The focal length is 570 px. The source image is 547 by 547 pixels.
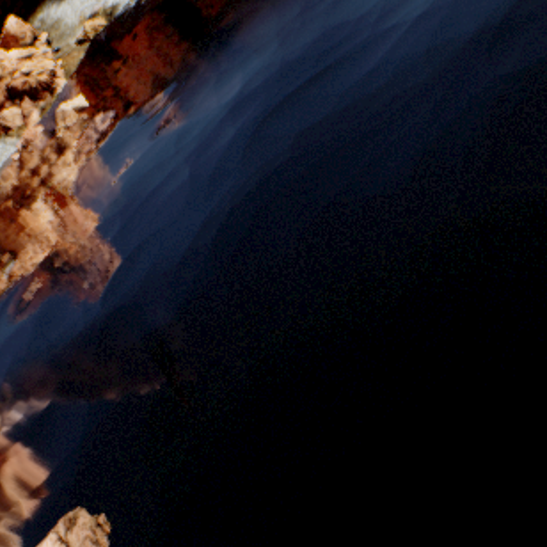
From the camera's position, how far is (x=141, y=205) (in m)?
20.4

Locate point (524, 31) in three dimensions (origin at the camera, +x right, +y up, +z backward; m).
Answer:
(5.37, 4.98, -13.38)

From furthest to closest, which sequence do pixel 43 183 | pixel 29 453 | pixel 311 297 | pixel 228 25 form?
pixel 43 183 → pixel 228 25 → pixel 29 453 → pixel 311 297

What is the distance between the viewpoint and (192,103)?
23484 mm

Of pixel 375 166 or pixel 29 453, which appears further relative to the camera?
pixel 29 453

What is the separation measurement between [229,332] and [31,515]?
6.52 m

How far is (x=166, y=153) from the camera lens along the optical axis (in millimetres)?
21965

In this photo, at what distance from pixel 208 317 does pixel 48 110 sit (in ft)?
100

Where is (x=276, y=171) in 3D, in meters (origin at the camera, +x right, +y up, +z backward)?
(0.07, 2.57, -16.17)

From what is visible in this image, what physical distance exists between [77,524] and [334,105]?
1245cm

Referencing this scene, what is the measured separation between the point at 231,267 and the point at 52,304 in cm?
856

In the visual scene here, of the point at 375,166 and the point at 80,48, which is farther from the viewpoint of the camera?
the point at 80,48

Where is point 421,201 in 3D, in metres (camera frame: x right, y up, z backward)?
(2.96, 1.31, -11.81)

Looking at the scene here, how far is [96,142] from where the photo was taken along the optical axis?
28190 mm

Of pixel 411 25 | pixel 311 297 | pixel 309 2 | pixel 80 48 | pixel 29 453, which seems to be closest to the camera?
pixel 311 297

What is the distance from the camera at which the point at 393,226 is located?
11838mm

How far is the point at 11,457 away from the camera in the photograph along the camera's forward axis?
14.9 meters

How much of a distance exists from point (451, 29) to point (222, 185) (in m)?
7.09

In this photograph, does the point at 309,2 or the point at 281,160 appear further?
the point at 309,2

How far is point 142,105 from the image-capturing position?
2727 cm

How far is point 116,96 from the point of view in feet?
102

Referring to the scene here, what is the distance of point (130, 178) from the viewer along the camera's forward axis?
2264cm

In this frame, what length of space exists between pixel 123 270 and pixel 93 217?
5377 mm
